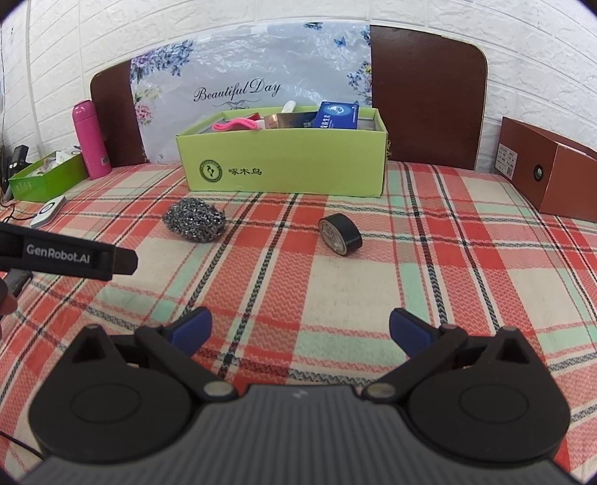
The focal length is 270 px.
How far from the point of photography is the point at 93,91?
47.7cm

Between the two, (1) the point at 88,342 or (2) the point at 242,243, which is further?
(2) the point at 242,243

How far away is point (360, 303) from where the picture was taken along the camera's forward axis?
0.214m

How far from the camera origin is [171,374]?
0.063 m

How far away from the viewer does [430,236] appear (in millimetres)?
280

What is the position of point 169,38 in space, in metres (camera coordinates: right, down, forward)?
(-0.267, -0.416, 0.411)

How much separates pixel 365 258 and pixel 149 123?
53.2cm

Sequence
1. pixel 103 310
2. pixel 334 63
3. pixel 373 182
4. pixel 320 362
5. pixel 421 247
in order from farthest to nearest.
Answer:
pixel 334 63, pixel 373 182, pixel 421 247, pixel 103 310, pixel 320 362

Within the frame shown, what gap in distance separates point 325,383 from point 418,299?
107mm

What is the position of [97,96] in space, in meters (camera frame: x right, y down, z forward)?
(-0.498, -0.358, 0.481)

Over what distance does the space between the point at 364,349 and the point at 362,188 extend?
0.719ft

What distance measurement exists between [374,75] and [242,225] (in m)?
0.332

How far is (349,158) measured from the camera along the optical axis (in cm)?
32.0

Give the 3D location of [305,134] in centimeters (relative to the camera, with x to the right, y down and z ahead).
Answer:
(0.7, -12.5, 31.1)

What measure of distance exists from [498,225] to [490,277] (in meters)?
0.105

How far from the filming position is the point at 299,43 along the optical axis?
0.380 meters

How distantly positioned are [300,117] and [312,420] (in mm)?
371

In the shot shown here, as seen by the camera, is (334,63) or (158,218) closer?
(158,218)

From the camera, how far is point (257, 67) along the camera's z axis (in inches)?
16.29

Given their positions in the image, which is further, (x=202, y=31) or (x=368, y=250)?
(x=202, y=31)

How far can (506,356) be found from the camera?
0.069 metres

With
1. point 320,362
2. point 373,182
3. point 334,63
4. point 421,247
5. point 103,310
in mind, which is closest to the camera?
point 320,362

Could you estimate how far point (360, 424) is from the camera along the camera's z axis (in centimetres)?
4.5
